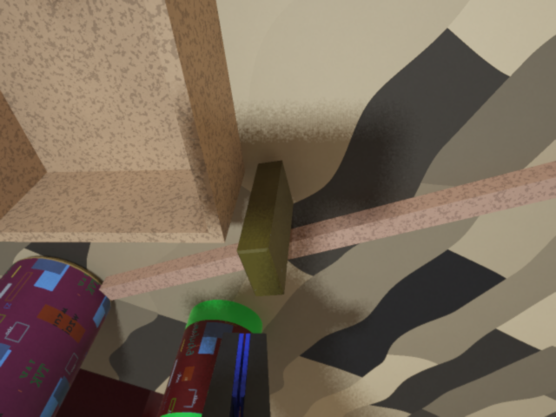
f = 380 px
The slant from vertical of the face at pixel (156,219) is 0°.
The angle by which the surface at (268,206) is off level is 90°.
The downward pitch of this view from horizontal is 50°.
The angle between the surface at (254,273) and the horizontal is 0°.
